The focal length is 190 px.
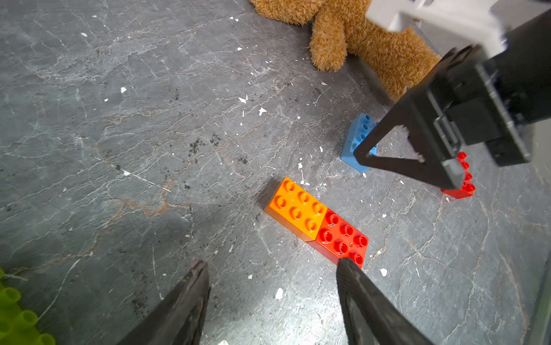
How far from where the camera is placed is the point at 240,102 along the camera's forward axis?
0.719 ft

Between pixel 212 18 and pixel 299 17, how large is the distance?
12.5 centimetres

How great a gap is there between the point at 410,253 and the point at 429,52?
0.794ft

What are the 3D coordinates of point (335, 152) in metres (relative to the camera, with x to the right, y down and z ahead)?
(0.075, -0.013, 0.237)

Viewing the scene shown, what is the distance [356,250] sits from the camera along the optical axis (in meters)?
0.176

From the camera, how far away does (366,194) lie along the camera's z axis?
227 millimetres

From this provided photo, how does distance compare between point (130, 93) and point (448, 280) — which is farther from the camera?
point (448, 280)

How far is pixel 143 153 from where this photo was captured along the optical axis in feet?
0.543

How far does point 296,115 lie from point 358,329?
0.673 ft

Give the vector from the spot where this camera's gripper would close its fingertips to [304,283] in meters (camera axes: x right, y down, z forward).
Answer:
(0.025, 0.046, 0.072)

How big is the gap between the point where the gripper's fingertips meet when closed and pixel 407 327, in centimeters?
5.6

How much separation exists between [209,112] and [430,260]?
0.290 meters

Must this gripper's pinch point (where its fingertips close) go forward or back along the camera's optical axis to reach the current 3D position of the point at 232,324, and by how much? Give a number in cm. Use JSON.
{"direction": "forward", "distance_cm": 4.6}

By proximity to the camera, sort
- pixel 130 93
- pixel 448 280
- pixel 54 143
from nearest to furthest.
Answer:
pixel 54 143 < pixel 130 93 < pixel 448 280

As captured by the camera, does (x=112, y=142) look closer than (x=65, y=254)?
No

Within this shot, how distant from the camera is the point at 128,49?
0.655 feet

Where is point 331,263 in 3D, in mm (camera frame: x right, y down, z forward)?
(54, 87, 182)

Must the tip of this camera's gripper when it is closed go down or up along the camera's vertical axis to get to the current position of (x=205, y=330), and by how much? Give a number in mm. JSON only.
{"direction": "down", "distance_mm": 58}

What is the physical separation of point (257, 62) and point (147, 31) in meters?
0.126

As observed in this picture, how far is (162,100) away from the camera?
19.0 cm

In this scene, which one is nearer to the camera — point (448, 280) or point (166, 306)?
point (166, 306)

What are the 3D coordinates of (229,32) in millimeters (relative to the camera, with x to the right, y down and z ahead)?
(-60, -165, 257)

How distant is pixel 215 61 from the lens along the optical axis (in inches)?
9.08

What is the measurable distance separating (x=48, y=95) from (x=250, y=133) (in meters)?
0.171

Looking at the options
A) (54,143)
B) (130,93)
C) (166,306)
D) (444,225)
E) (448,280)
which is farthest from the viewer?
(444,225)

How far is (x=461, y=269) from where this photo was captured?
229 mm

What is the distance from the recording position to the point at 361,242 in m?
0.179
